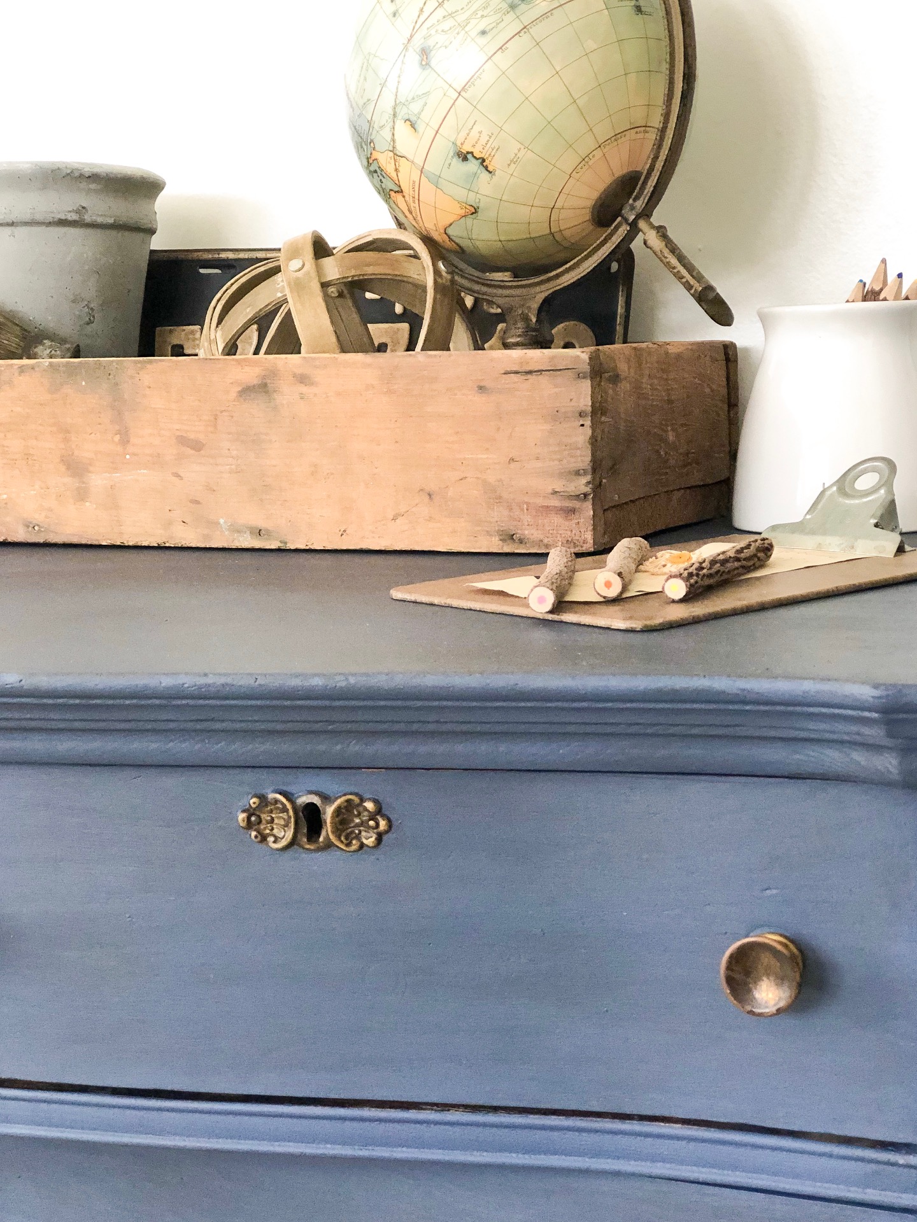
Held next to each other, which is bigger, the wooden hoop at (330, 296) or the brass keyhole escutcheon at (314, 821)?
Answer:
The wooden hoop is bigger in reality.
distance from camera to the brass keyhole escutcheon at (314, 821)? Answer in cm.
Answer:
69.1 cm or so.
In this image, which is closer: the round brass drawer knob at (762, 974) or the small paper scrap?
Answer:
The round brass drawer knob is closer.
